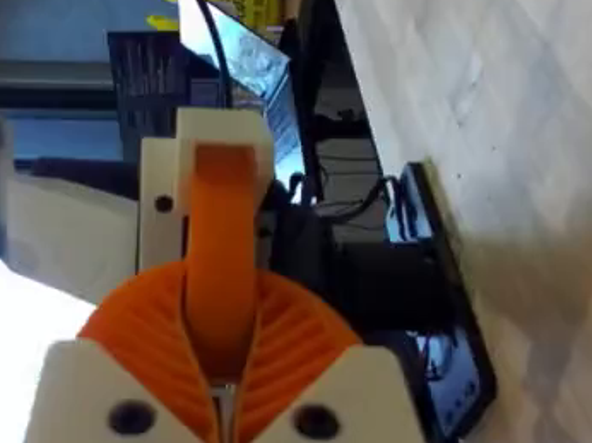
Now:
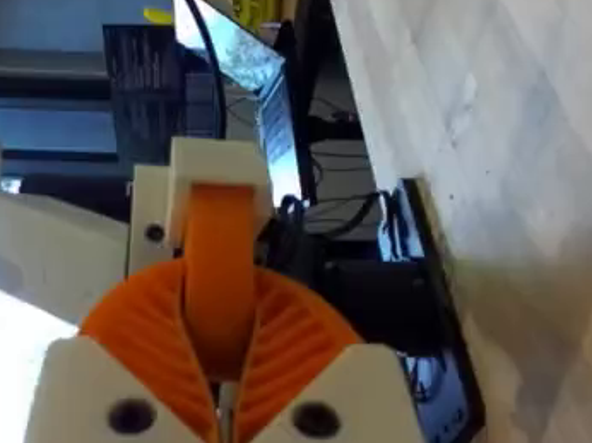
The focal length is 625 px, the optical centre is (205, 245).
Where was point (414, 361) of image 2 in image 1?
[425, 340]
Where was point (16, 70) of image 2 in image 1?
[21, 81]
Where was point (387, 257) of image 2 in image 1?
[396, 239]
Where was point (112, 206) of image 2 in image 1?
[122, 185]
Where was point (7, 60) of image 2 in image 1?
[13, 71]
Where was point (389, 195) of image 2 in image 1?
[396, 181]
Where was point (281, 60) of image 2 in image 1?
[285, 61]
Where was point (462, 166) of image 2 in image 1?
[468, 145]
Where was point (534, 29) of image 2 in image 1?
[536, 3]
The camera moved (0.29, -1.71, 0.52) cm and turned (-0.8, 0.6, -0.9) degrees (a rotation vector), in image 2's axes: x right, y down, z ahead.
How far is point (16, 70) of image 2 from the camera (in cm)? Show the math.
In image 1: (21, 81)
Lens distortion: small
Without the rotation = (21, 81) rotated by (0.8, -0.6, 0.9) degrees = (16, 68)
Shift in y = 68 − 70 = -2 px, too small to triangulate
Estimated depth ≈ 351.9 cm
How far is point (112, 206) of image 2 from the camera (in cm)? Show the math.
In image 1: (122, 185)
Lens distortion: small
Without the rotation = (122, 185) rotated by (0.8, -0.6, 0.9) degrees = (116, 175)
Shift in y = 175 − 206 = -31 px
Pixels from centre = 175 − 245 = -70 px
Depth = (focal length × move down − pixels from centre × move ahead) / shift = (625 × (-1.71) − (-70) × 0.52) / (-31) = (-1068.75 − (-36.4)) / (-31) = -1032.35 / (-31) = 33.3 cm
